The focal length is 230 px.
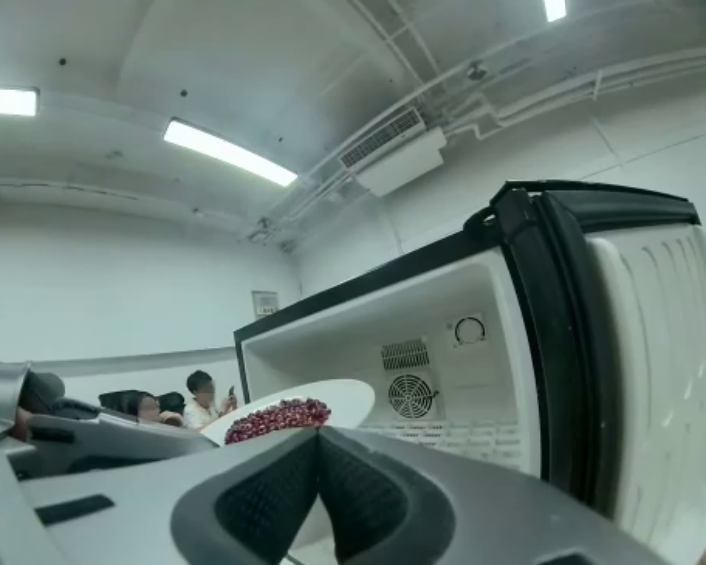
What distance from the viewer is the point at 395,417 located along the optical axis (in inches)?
15.25

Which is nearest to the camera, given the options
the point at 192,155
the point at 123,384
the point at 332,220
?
the point at 123,384

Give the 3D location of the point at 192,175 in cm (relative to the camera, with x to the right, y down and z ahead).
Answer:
(-168.0, -122.0, 211.3)

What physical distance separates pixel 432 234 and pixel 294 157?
1798 millimetres

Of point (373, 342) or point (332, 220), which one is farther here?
point (332, 220)

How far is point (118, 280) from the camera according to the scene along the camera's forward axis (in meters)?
1.624

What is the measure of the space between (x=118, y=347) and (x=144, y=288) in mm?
655

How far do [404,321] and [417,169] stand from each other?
2.501 m

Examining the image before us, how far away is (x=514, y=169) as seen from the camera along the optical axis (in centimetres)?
213.6

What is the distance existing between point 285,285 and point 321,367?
10.302ft

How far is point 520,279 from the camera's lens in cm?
14.6

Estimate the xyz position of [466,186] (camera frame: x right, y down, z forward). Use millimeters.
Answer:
(1231, -1046, 2410)

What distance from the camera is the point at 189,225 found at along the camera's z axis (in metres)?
2.484

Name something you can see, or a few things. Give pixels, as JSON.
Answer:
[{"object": "plate", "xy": [344, 397]}]

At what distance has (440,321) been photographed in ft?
1.231

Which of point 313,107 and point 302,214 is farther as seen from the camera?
point 302,214

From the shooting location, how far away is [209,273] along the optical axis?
2504 mm

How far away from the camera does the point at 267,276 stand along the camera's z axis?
10.614 ft
